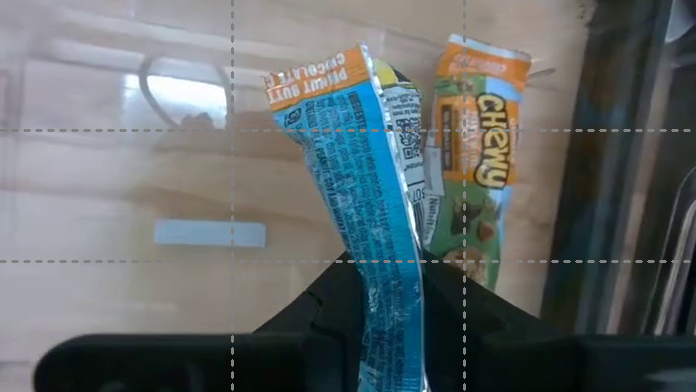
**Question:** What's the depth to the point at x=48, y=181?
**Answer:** 0.124 m

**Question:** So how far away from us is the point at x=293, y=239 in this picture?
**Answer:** 0.147 m

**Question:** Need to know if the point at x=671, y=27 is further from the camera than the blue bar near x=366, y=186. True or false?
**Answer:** True

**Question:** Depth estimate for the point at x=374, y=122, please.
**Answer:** 0.080 m

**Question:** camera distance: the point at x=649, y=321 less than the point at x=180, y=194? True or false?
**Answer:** False

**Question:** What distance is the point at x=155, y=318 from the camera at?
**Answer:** 0.139 m

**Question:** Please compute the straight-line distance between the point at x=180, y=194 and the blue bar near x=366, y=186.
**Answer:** 0.086 m

